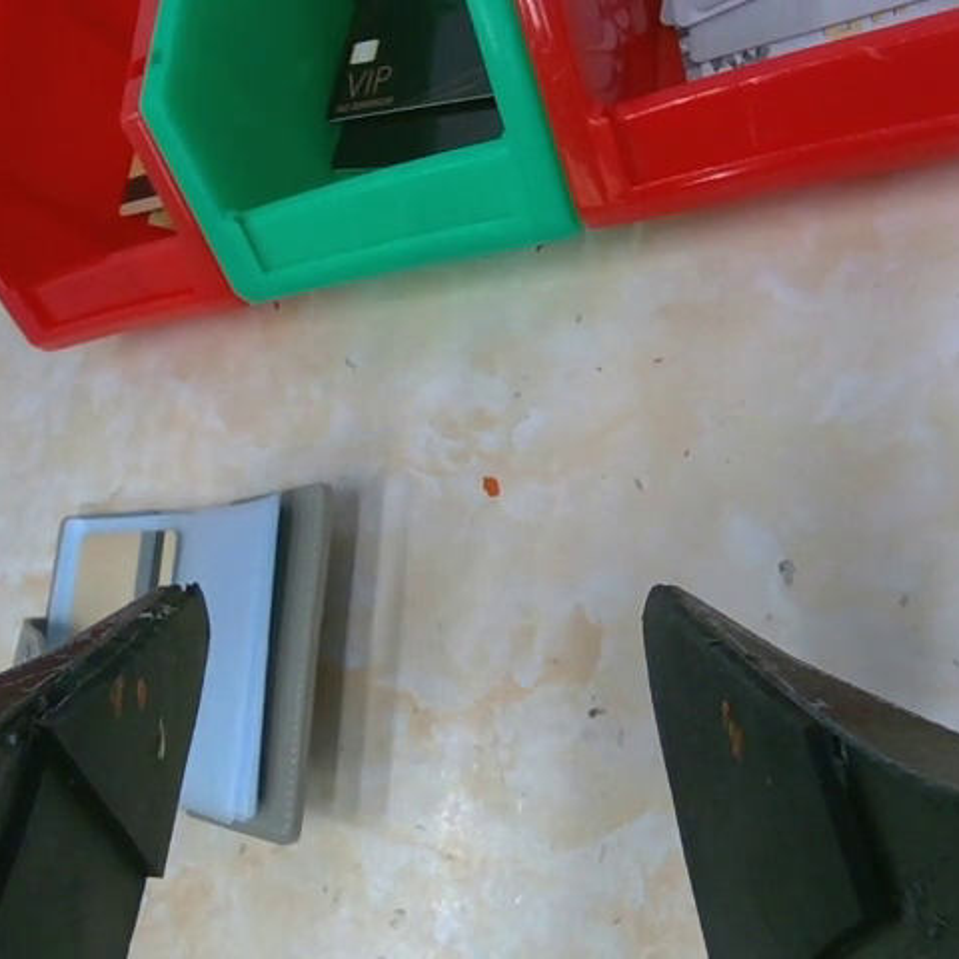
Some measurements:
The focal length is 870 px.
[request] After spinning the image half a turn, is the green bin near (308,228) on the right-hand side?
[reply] Yes.
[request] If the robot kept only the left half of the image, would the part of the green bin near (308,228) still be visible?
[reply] Yes.
